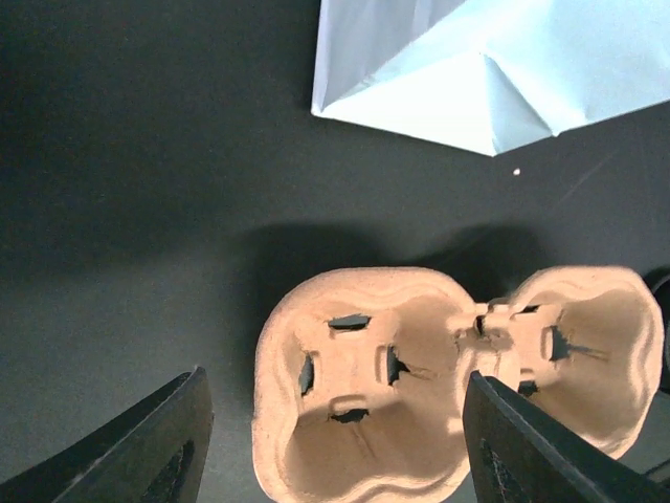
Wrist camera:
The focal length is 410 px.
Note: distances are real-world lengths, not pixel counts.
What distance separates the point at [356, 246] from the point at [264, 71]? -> about 95mm
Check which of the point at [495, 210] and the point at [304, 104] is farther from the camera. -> the point at [495, 210]
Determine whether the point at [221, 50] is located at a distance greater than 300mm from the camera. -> no
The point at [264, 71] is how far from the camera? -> about 193mm
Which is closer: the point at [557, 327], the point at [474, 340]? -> the point at [474, 340]
